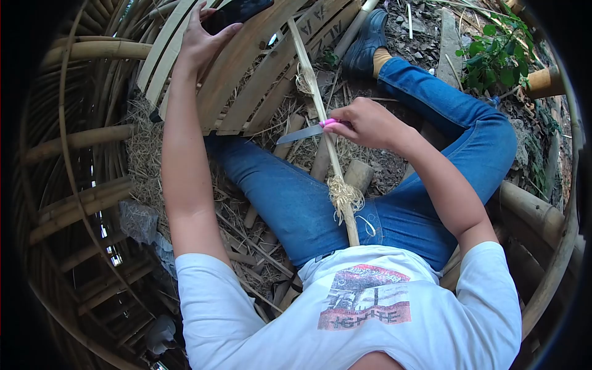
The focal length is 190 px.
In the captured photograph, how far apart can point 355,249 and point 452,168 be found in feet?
0.745

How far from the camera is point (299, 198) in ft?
1.439

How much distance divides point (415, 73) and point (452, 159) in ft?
0.791

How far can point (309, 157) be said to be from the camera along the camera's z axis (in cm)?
59.7

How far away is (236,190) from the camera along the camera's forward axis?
71.9cm

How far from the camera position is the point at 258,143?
0.638 meters

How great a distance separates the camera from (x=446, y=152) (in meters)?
0.319

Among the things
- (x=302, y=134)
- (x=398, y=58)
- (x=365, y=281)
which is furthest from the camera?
(x=398, y=58)

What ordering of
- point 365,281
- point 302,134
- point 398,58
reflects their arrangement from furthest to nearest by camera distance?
point 398,58, point 302,134, point 365,281

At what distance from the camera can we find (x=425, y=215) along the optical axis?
12.84 inches

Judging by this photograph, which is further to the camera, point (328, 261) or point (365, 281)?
point (328, 261)

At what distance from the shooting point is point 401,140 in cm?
25.6

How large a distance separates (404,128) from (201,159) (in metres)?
0.320

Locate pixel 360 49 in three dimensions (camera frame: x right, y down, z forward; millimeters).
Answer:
(164, -391, 396)

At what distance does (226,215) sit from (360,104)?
2.304ft

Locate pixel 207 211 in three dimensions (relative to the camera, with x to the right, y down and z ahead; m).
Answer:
(-0.138, 0.030, 0.254)

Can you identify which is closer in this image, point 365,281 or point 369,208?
point 365,281

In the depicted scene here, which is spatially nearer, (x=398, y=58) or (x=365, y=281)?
(x=365, y=281)

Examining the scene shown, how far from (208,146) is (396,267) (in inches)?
29.50

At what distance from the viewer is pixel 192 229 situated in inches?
8.94

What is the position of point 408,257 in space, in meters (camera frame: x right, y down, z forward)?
(0.189, 0.117, 0.278)

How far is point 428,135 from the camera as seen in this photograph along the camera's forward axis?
0.436 metres

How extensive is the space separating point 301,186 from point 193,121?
28.4 centimetres
